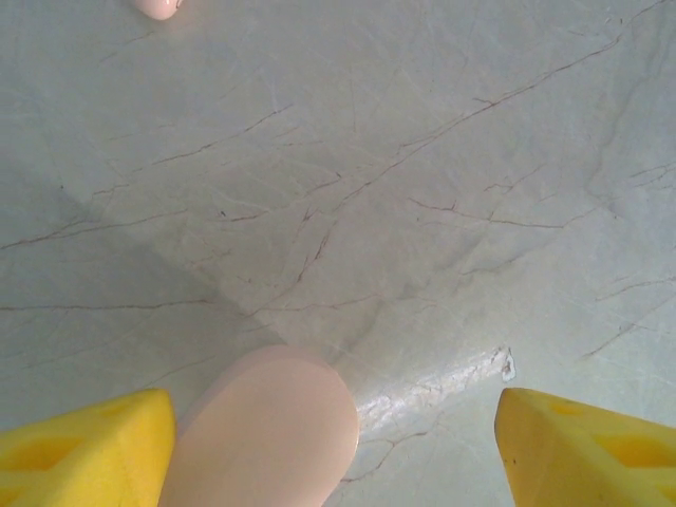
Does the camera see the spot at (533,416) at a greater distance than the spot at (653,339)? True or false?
False.

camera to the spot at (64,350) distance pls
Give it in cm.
11.3

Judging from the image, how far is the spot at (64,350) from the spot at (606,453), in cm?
12.6

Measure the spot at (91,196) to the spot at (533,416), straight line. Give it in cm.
12.0

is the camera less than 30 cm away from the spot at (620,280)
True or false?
True.

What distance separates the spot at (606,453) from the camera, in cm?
6.2

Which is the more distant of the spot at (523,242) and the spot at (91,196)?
spot at (523,242)

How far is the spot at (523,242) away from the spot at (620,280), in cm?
4.6

